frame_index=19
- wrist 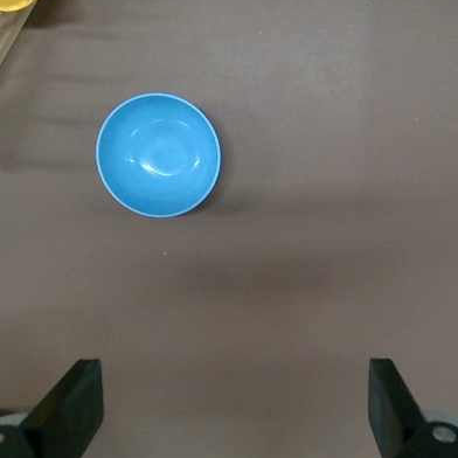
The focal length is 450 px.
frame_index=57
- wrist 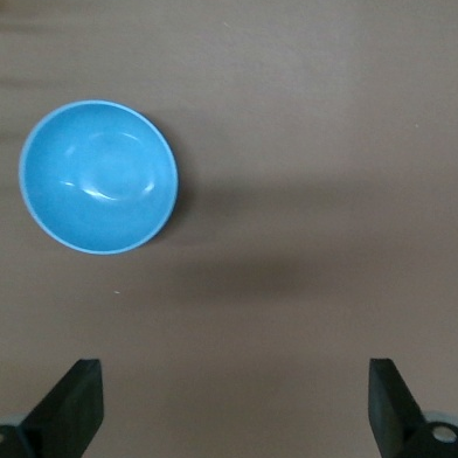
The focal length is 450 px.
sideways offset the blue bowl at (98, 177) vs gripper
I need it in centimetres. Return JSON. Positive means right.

{"right_cm": -14.9}

